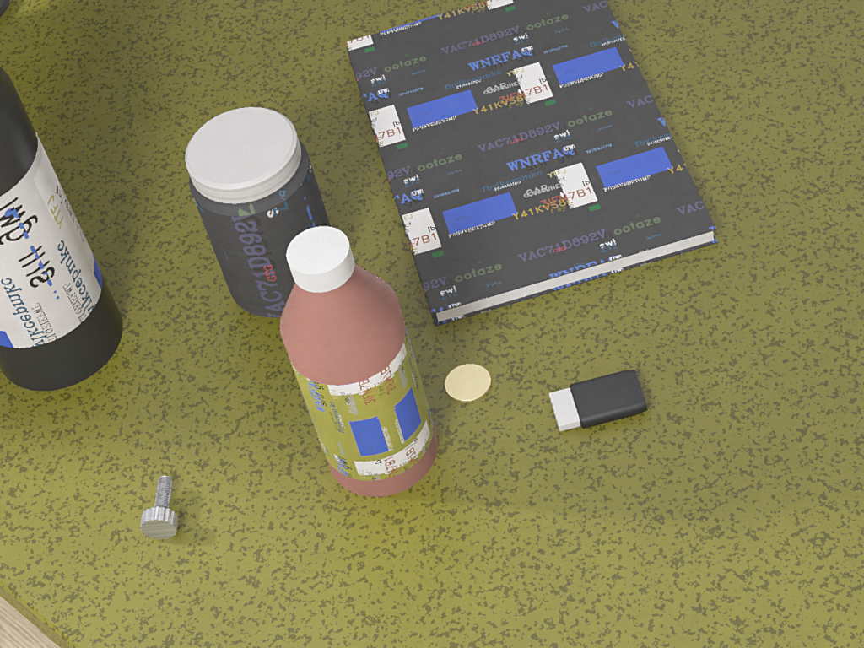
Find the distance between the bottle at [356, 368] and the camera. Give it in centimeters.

88.6 centimetres

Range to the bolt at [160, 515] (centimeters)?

96.1 centimetres

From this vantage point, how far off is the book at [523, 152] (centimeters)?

109.4 centimetres

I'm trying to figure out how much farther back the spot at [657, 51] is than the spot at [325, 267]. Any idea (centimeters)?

29.0 centimetres

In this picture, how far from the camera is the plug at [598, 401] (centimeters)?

97.1 centimetres

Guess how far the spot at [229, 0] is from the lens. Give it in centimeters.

125.0 centimetres

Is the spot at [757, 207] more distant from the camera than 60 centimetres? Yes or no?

yes

